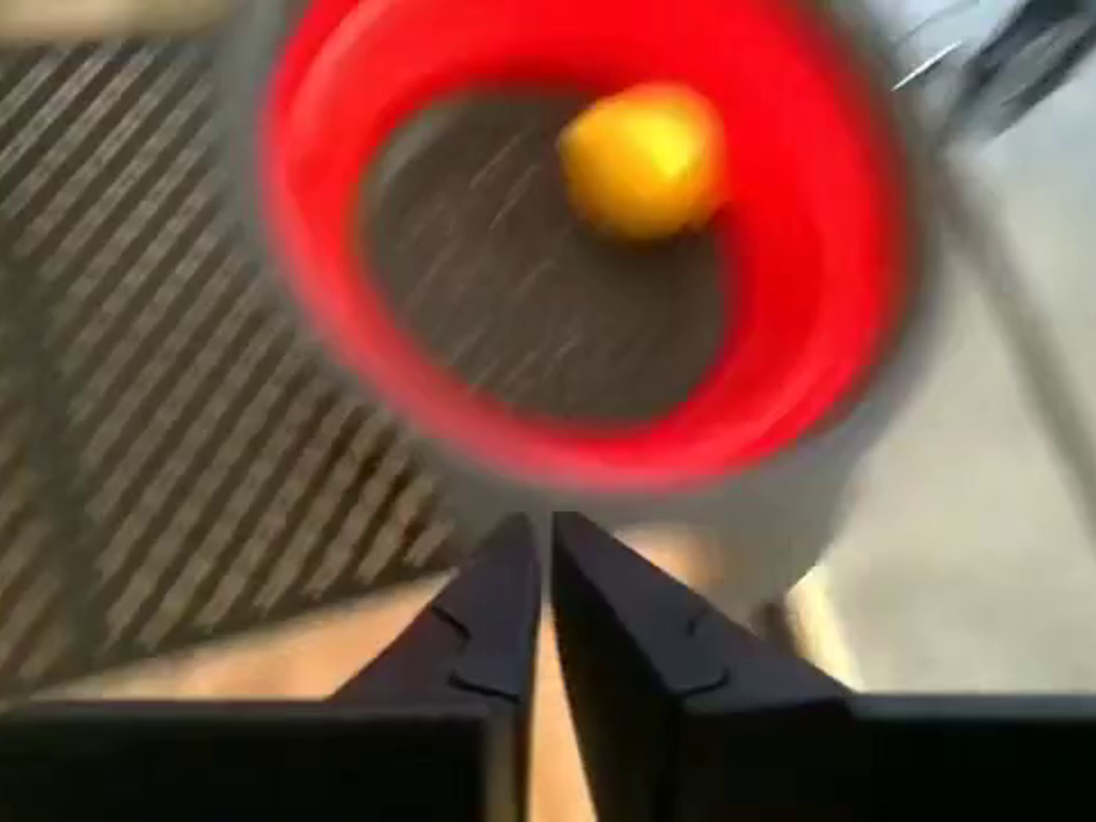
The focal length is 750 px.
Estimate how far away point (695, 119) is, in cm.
24.8
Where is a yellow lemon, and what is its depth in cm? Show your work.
Location: (642, 149)
Edges: (568, 179), (722, 146)
Apparent size = √((722 − 568)² + (179 − 146)²) = 157 px
Physical size ≈ 5.4 cm
Depth = focal length × physical size / apparent size = 750 × 5.4 / 157 = 25.8 cm
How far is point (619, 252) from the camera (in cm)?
25.1
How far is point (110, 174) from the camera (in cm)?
24.2
